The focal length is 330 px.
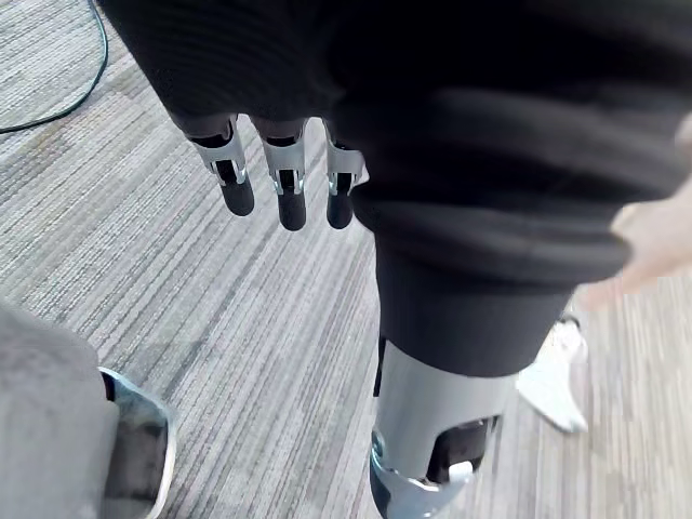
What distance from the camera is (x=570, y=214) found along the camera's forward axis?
0.175ft

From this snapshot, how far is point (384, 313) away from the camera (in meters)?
0.074

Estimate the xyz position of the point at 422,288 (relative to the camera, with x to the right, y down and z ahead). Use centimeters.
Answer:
(1.3, 0.4, 6.3)

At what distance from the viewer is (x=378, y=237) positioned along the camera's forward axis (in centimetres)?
6.6

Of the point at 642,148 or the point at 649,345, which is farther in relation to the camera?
the point at 649,345

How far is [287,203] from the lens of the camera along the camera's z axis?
17.1cm

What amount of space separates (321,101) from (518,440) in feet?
2.306

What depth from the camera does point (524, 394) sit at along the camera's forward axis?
64.4 centimetres

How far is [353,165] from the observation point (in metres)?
0.130

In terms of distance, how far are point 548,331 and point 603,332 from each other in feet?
3.496

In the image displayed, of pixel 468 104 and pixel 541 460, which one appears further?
pixel 541 460

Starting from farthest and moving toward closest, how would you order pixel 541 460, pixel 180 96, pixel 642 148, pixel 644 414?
1. pixel 644 414
2. pixel 541 460
3. pixel 180 96
4. pixel 642 148

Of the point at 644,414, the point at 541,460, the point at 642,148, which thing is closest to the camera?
the point at 642,148

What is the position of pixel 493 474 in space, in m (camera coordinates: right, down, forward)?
(0.230, 0.341, 0.546)

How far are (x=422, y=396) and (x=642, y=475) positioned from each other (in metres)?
1.129

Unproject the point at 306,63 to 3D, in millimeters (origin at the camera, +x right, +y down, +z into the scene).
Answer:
(-9, -37, 59)

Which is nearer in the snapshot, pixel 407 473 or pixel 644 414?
pixel 407 473

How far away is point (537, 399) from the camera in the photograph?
66.2 centimetres

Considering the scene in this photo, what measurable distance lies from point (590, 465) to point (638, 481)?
0.229 metres

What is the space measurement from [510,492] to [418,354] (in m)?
0.655

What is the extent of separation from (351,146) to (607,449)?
1002 mm

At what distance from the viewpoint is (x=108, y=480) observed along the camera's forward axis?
0.268 metres

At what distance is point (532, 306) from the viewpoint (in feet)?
0.201
